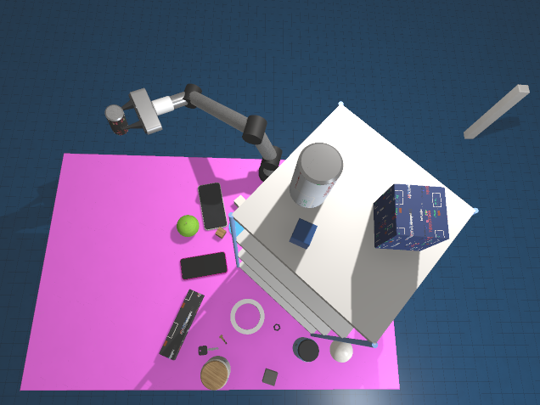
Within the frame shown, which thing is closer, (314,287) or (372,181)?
(314,287)

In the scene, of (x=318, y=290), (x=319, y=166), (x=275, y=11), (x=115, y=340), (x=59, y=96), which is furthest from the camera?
(x=275, y=11)

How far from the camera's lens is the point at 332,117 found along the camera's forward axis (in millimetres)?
708

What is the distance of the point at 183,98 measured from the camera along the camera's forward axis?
1243 millimetres

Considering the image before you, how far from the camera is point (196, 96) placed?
1.22 metres

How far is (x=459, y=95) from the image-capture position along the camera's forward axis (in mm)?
2315

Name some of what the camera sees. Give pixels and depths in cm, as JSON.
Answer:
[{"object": "jar", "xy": [306, 349], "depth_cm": 103.1}, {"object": "box", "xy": [182, 324], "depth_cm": 111.0}]

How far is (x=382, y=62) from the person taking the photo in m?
2.35

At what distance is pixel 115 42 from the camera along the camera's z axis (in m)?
2.28

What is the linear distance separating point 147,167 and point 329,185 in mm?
896

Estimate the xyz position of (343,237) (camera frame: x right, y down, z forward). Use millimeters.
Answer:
(123, 58, 640)

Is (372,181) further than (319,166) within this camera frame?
Yes

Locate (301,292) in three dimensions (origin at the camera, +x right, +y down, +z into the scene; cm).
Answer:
(6.7, 18.8, 79.8)

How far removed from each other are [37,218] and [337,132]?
5.920 ft

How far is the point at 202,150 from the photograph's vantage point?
6.895 ft

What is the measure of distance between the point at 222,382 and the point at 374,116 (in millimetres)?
1745

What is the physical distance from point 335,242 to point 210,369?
57.1 centimetres

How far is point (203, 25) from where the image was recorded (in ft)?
7.73
